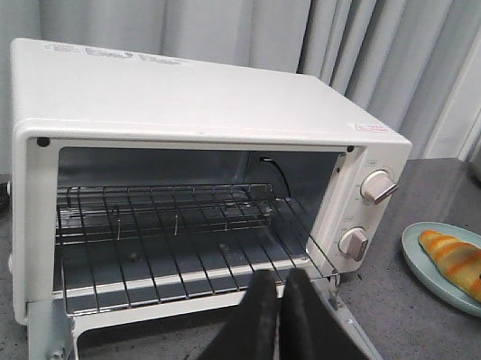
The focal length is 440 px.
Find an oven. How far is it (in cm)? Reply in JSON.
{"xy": [171, 177], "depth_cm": 57.6}
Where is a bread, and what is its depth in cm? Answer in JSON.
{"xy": [458, 260], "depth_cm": 59.4}
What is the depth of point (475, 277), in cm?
56.5
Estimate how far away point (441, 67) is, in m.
0.91
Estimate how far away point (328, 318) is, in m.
0.08
